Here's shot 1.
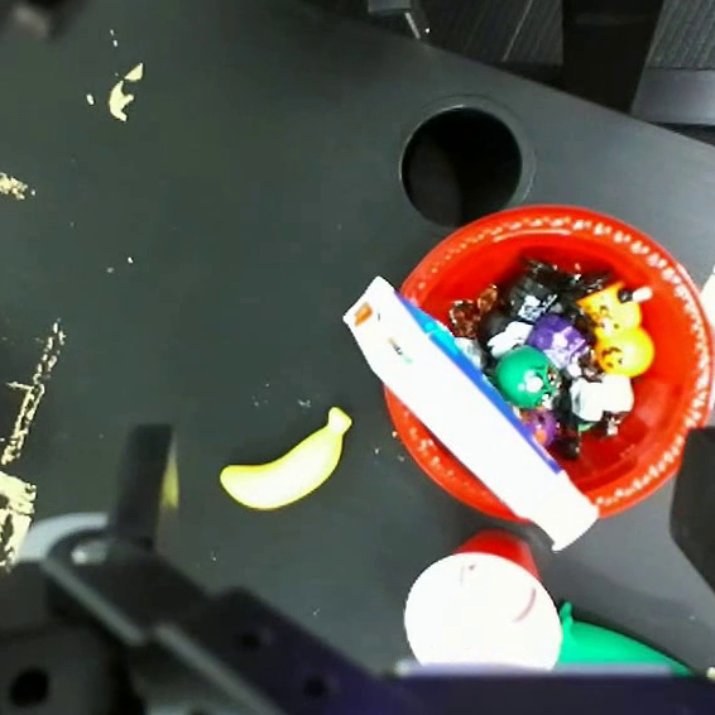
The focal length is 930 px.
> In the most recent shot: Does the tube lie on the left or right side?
right
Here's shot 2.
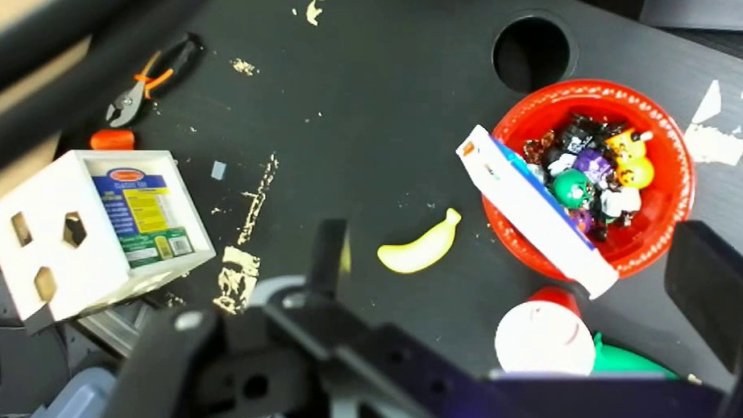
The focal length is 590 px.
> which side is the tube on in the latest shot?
right
